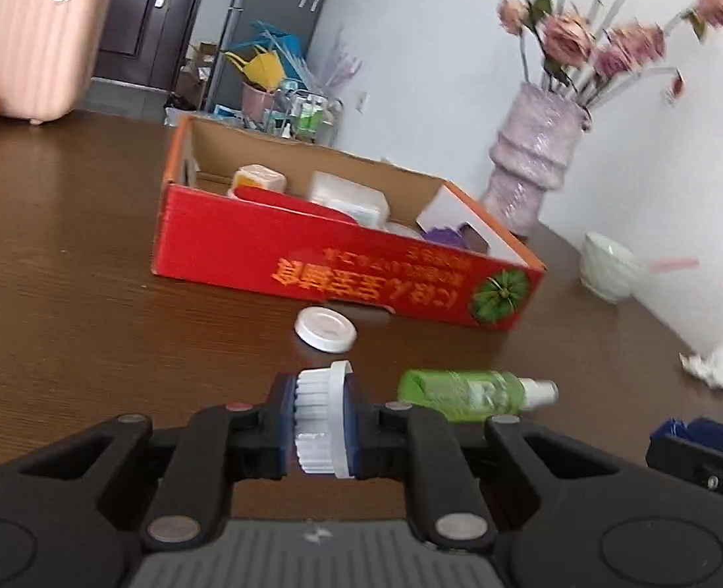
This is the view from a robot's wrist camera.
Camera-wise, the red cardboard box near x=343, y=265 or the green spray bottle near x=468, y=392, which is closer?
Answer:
the green spray bottle
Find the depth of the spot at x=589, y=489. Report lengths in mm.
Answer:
67 mm
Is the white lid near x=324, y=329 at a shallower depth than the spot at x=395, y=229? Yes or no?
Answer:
yes
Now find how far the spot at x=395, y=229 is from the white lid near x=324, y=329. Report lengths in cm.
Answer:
21.5 cm
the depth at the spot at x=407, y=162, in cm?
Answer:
162.5 cm
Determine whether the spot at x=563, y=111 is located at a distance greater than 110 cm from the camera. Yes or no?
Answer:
no
